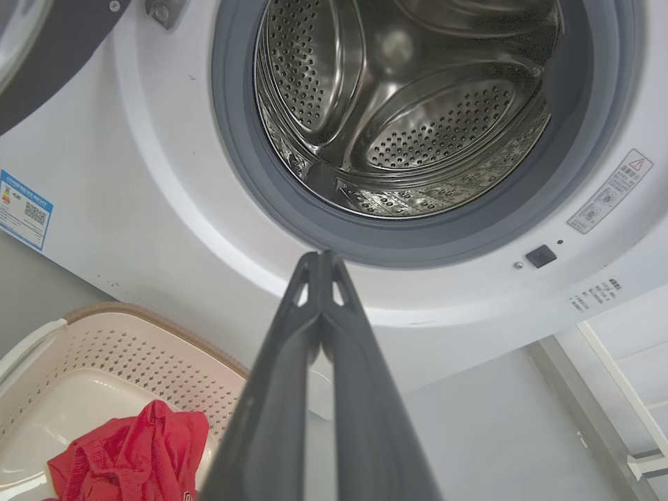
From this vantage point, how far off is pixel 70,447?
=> 35.5 centimeters
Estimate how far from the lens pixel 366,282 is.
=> 42.0 centimeters
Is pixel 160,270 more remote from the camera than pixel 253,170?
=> yep
